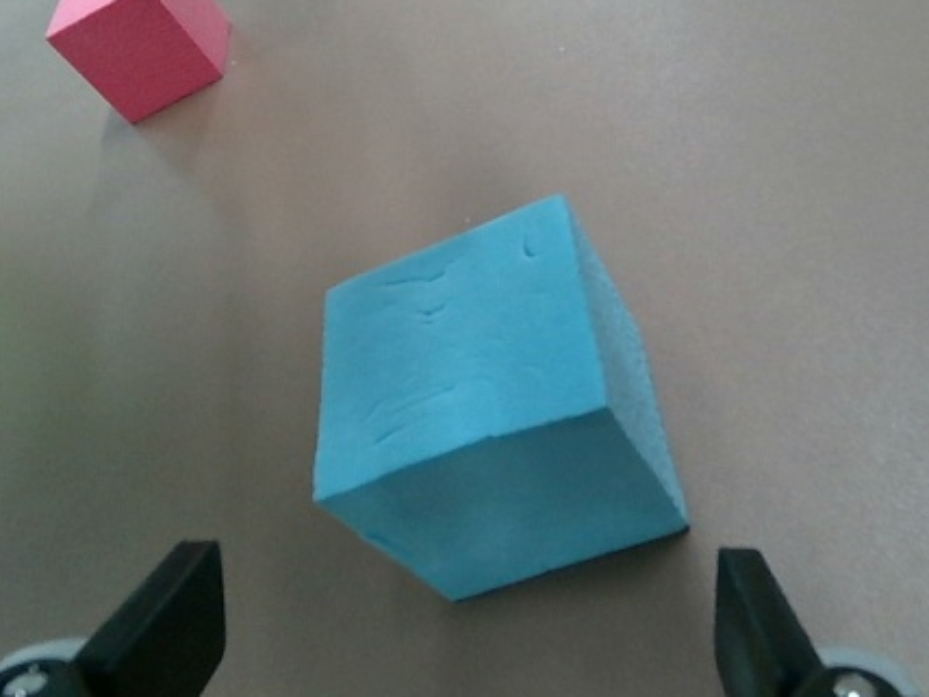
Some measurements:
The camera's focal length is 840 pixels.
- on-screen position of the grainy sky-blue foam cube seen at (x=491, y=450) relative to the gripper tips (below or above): above
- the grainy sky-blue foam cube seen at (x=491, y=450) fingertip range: 2.3 cm
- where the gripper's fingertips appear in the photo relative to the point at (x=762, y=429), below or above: below
